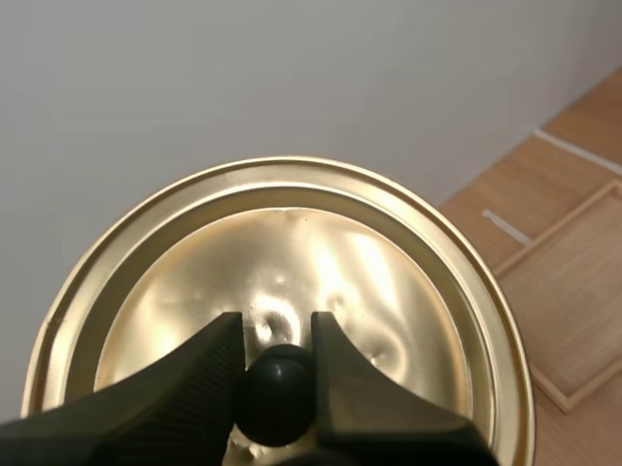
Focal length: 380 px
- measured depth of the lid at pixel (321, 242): 6 in.
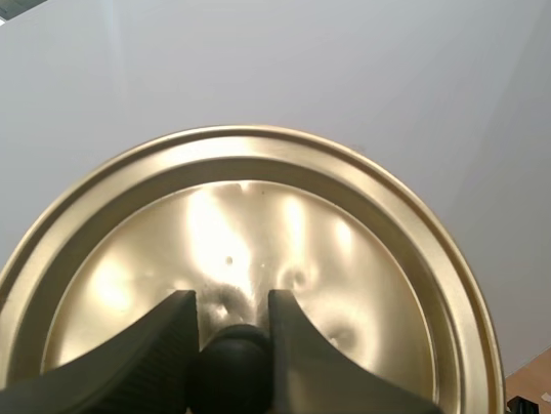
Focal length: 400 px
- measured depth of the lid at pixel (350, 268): 6 in.
